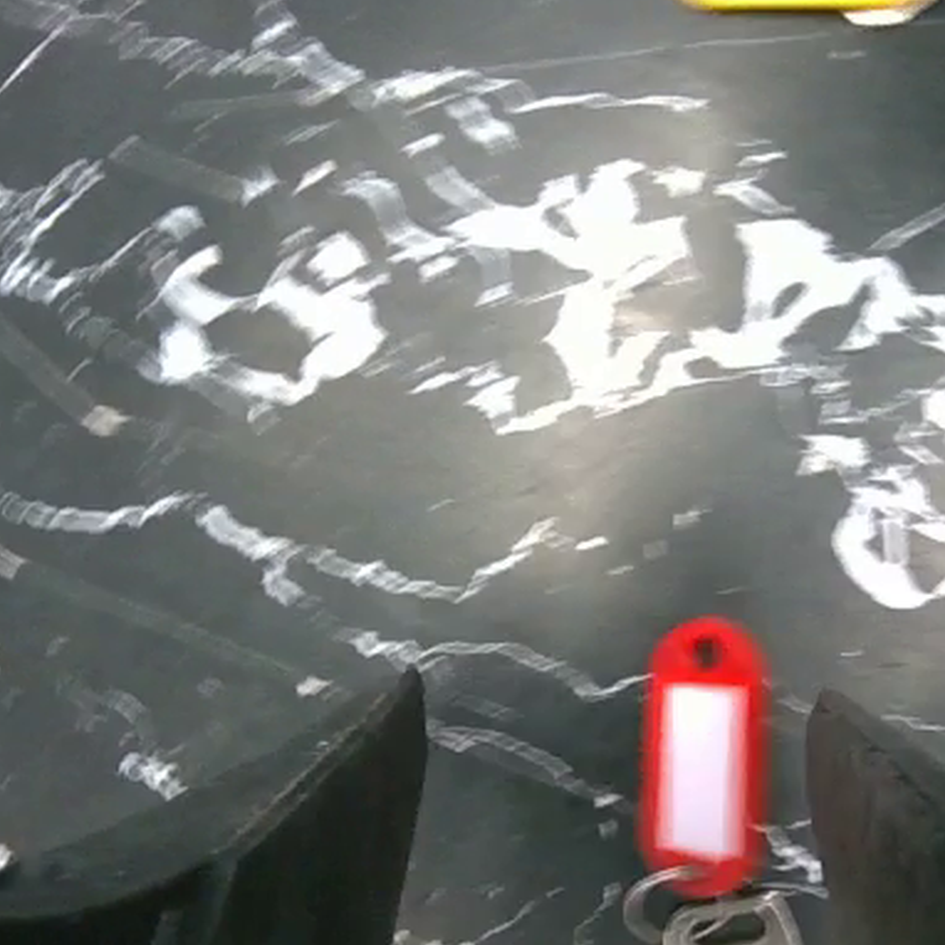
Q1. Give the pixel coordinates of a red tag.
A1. column 701, row 760

